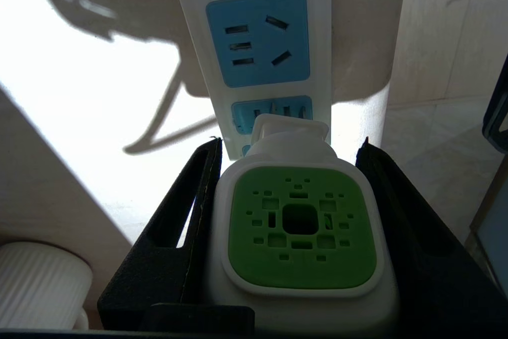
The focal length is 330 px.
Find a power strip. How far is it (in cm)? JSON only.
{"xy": [258, 20], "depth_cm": 11.5}
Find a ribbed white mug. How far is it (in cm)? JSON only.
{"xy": [27, 290], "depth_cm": 26.8}
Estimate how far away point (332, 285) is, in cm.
7.1
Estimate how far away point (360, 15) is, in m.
0.141
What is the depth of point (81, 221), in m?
0.267
